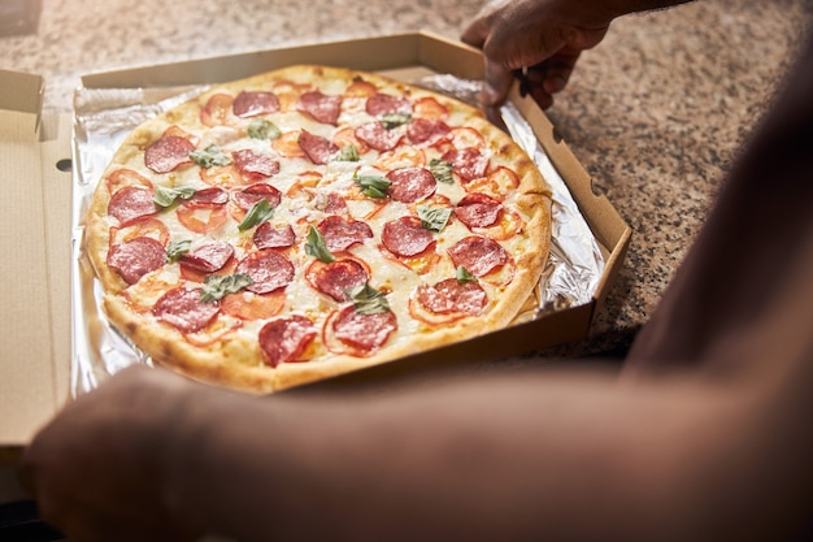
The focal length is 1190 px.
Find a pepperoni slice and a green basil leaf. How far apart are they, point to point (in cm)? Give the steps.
Pepperoni slice: at (186, 309), depth ≈ 77.2 cm
Green basil leaf: at (222, 286), depth ≈ 78.5 cm
Gap across the image ≈ 2.6 cm
Depth gap = 78.5 - 77.2 = 1.3 cm
Distance = √(gap across the image² + depth gap²) = √(2.6² + 1.3²) = 2.9 cm
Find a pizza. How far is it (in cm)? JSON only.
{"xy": [314, 229], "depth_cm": 82.1}
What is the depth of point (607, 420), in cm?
50.2
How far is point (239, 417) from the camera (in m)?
0.539
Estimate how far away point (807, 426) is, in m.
0.486
